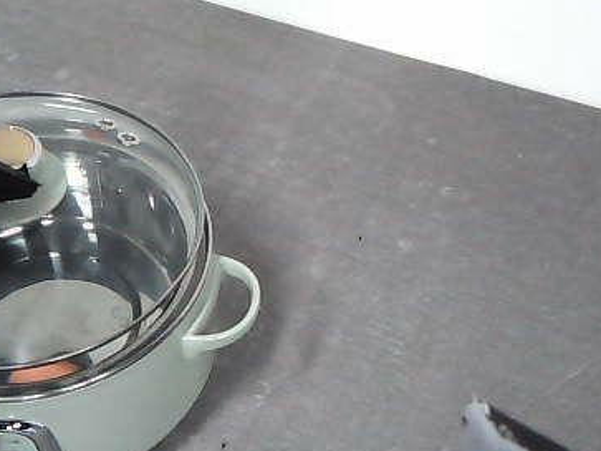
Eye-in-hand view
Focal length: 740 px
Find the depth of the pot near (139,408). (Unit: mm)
Maybe 448 millimeters.
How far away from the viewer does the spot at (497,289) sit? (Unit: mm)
658 millimeters.
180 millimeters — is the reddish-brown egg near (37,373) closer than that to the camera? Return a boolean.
false
